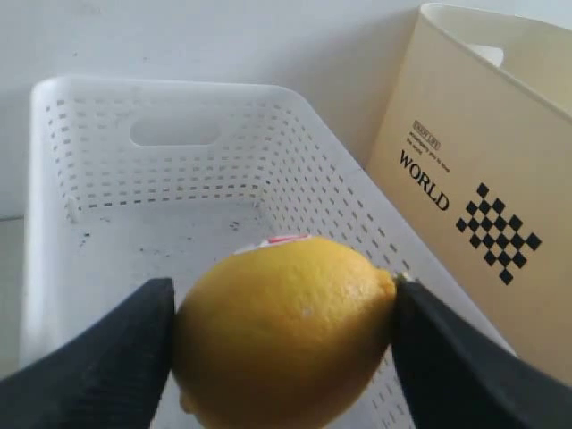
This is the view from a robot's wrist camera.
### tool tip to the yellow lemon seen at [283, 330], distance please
My estimate: 0.026 meters.

